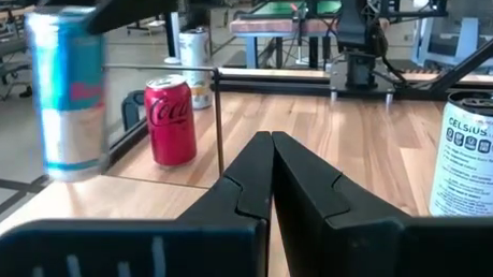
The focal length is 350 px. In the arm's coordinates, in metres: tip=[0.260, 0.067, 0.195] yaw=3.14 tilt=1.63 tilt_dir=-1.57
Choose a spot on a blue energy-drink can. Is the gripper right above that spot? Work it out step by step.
Blue energy-drink can: at (68, 50)
Spot straight below the gripper: below the image
Offset right in the image ~ -0.129 m
Offset up in the image ~ 0.137 m
Image right, in the arm's axes = (cos(yaw), sin(yaw)) = (cos(3.14), sin(3.14)) = (-1.000, 0.002)
Image up, in the arm's axes = (-sin(yaw), cos(yaw)) = (-0.002, -1.000)
Move = offset right * image right + offset up * image up = -0.129 * (-1.000, 0.002) + 0.137 * (-0.002, -1.000) = (0.129, -0.137) m
Goal = tip + move = (0.260, 0.067) + (0.129, -0.137) = (0.389, -0.070) m
Length of the move = sqrt(0.129**2 + (-0.137)**2) = 0.188 m
Lined up (within 0.02 m)? 0.188 >= 0.02, so no
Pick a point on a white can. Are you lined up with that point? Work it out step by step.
White can: at (486, 126)
Spot straight below the gripper: below the image
Offset right in the image ~ 0.168 m
Offset up in the image ~ 0.137 m
Image right, in the arm's axes = (cos(yaw), sin(yaw)) = (cos(3.14), sin(3.14)) = (-1.000, 0.002)
Image up, in the arm's axes = (-sin(yaw), cos(yaw)) = (-0.002, -1.000)
Move = offset right * image right + offset up * image up = 0.168 * (-1.000, 0.002) + 0.137 * (-0.002, -1.000) = (-0.168, -0.137) m
Goal = tip + move = (0.260, 0.067) + (-0.168, -0.137) = (0.092, -0.070) m
Length of the move = sqrt((-0.168)**2 + (-0.137)**2) = 0.217 m
Lined up (within 0.02 m)? 0.217 >= 0.02, so no
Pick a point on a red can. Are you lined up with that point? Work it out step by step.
Red can: at (168, 90)
Spot straight below the gripper: below the image
Offset right in the image ~ -0.114 m
Offset up in the image ~ 0.347 m
Image right, in the arm's axes = (cos(yaw), sin(yaw)) = (cos(3.14), sin(3.14)) = (-1.000, 0.002)
Image up, in the arm's axes = (-sin(yaw), cos(yaw)) = (-0.002, -1.000)
Move = offset right * image right + offset up * image up = -0.114 * (-1.000, 0.002) + 0.347 * (-0.002, -1.000) = (0.113, -0.347) m
Goal = tip + move = (0.260, 0.067) + (0.113, -0.347) = (0.373, -0.280) m
Length of the move = sqrt(0.113**2 + (-0.347)**2) = 0.365 m
Lined up (within 0.02 m)? 0.365 >= 0.02, so no
